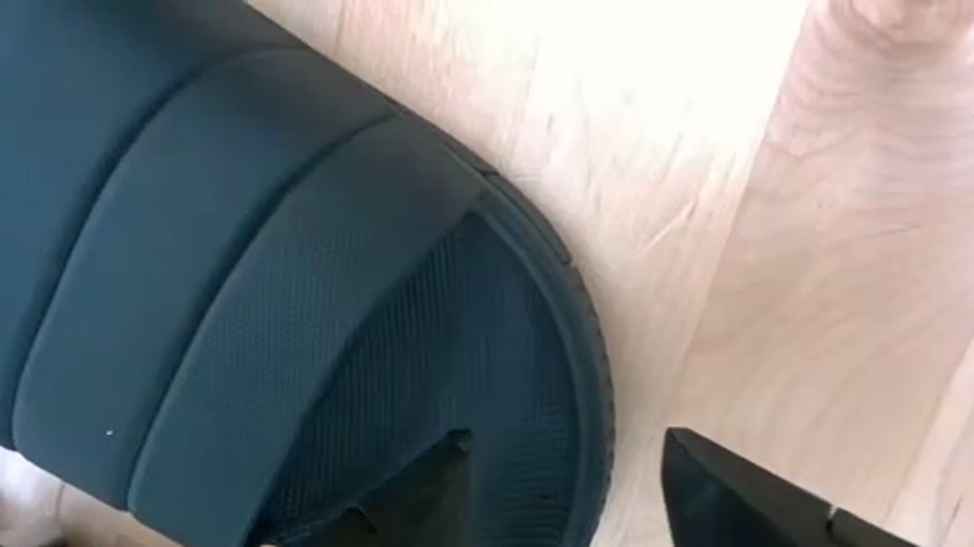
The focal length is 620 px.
tool-frame planar end effector move to the strap at x=166, y=248 = left by 6 cm, then up by 4 cm
depth of the strap at x=166, y=248 = 9 cm
